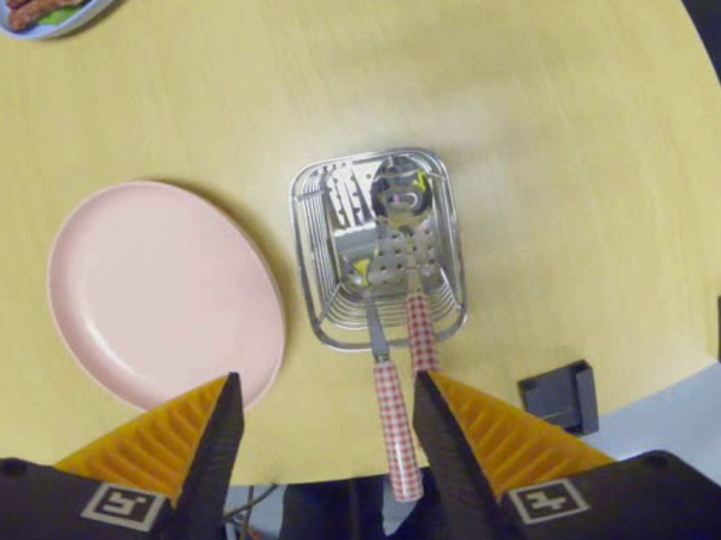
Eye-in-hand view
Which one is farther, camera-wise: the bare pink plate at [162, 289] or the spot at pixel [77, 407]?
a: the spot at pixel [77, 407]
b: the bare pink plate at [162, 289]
a: the spot at pixel [77, 407]
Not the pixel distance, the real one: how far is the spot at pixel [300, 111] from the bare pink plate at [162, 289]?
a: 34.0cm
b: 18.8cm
b: 18.8cm
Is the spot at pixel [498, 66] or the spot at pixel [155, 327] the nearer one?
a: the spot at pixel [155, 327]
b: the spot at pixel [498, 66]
b: the spot at pixel [498, 66]
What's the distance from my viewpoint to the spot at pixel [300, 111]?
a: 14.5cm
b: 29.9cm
b: 29.9cm
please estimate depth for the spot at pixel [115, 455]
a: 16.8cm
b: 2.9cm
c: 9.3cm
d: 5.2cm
c: 9.3cm
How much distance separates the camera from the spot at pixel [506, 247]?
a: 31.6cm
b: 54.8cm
a: 31.6cm
